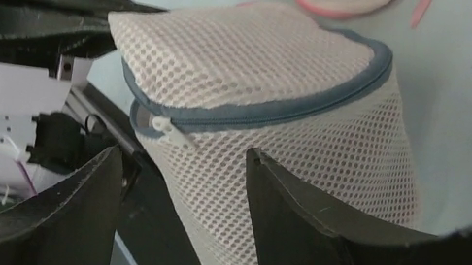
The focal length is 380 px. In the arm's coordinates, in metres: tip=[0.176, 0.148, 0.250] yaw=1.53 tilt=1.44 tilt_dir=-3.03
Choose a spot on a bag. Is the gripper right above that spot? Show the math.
Bag: at (289, 115)
Spot straight below the gripper: (415, 223)
Gap right in the picture: about 0.024 m (measured parallel to the ground, though from here the point appears left of the landing spot)
Gap up in the picture: about 0.020 m
Picture right, in the arm's axes = (cos(yaw), sin(yaw)) = (cos(1.53), sin(1.53)) = (0.041, 0.999)
Picture up, in the arm's axes = (-sin(yaw), cos(yaw)) = (-0.999, 0.041)
Move = gap right * picture right + gap up * picture up = 0.024 * (0.041, 0.999) + 0.020 * (-0.999, 0.041) = (-0.019, 0.025) m
New position = tip + move = (0.176, 0.148) + (-0.019, 0.025) = (0.157, 0.173) m
Distance to move = sqrt((-0.019)^2 + 0.025^2) = 0.031 m
Lined up (within 0.02 m)? 0.031 >= 0.02, so no
